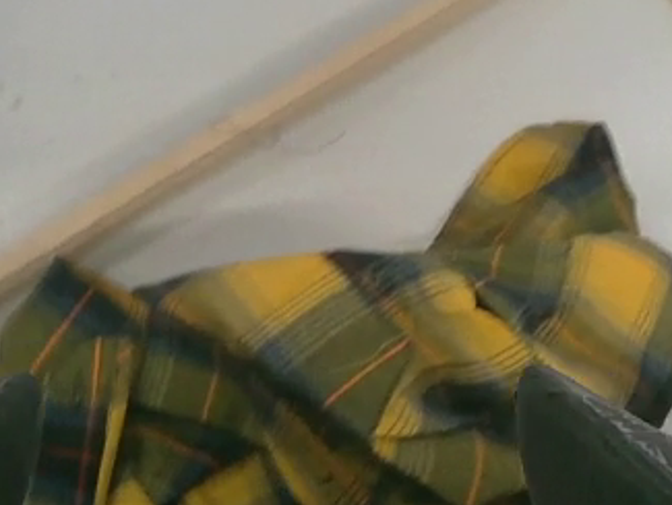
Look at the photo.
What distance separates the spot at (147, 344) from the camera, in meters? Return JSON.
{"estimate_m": 0.381}

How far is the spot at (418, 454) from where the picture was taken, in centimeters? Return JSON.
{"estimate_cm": 33.5}

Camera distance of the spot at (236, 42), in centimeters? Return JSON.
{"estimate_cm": 50.2}

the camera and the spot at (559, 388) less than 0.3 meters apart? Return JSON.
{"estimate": true}

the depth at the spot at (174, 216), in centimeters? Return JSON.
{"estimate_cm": 47.1}

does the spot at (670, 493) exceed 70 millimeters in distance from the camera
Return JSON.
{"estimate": true}

